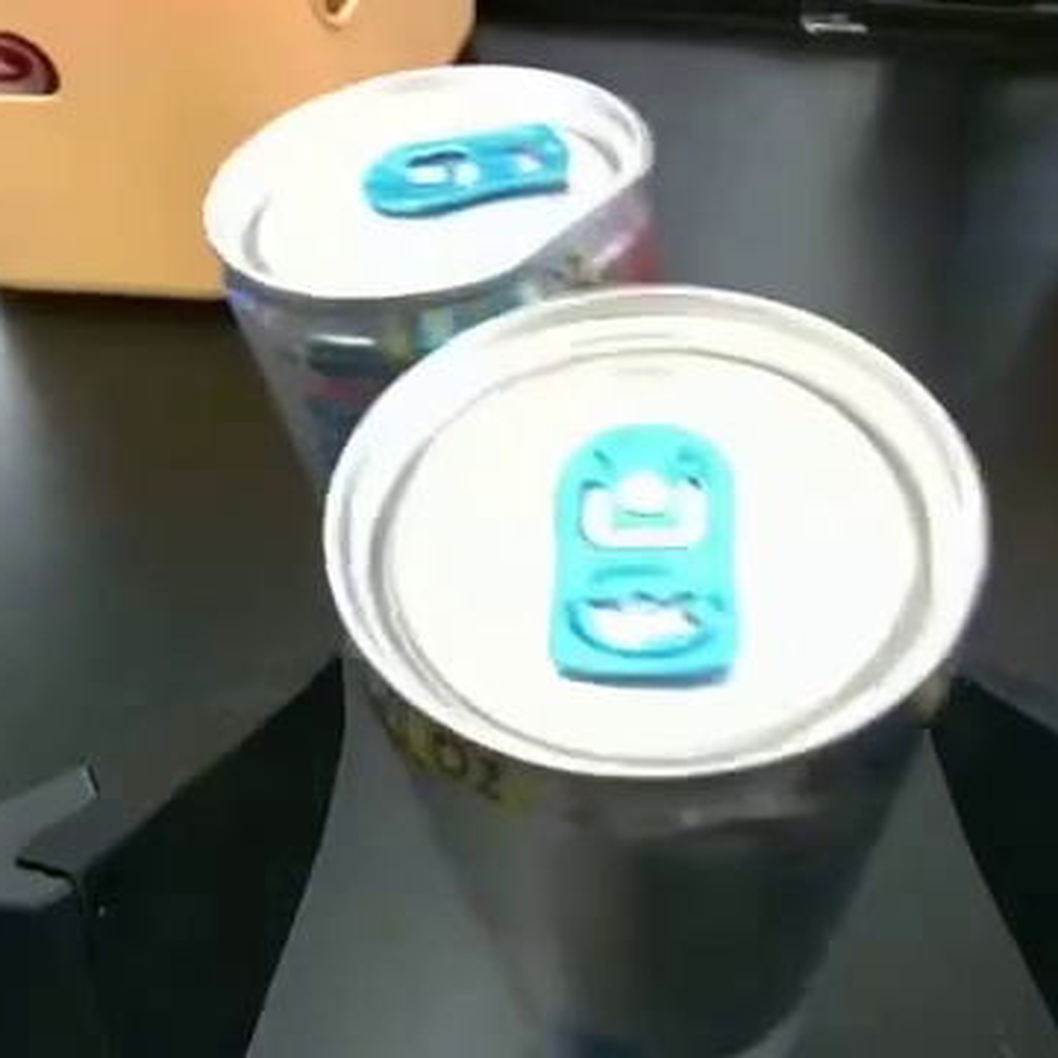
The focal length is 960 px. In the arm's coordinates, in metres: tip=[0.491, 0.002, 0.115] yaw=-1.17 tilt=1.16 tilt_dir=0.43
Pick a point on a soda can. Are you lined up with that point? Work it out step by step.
Soda can: at (653, 504)
Spot straight below the gripper: (644, 704)
Offset right in the picture ≈ 0.000 m
Offset up in the picture ≈ -0.007 m (measured parallel to the ground, though from here the point appears above the landing spot)
Picture right, in the arm's axes = (cos(yaw), sin(yaw)) = (cos(-1.17), sin(-1.17)) = (0.390, -0.921)
Picture up, in the arm's axes = (-sin(yaw), cos(yaw)) = (0.921, 0.390)
Move = offset right · picture right + offset up · picture up = 0.000 · (0.390, -0.921) + (-0.007) · (0.921, 0.390) = (-0.006, -0.003) m
Goal = tip + move = (0.491, 0.002) + (-0.006, -0.003) = (0.485, -0.001) m
Distance to move = √((-0.006)² + (-0.003)²) = 0.007 m
Lined up (within 0.02 m)? 0.007 < 0.02, so yes
